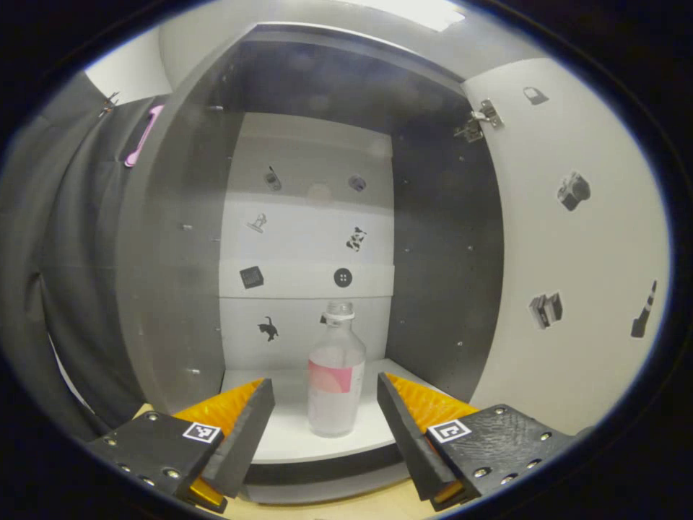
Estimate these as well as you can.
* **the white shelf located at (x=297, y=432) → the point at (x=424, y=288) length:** 34 centimetres.
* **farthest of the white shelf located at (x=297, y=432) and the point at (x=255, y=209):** The point at (x=255, y=209).
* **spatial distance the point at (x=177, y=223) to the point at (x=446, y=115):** 46 centimetres.
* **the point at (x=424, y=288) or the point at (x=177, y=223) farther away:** The point at (x=424, y=288).
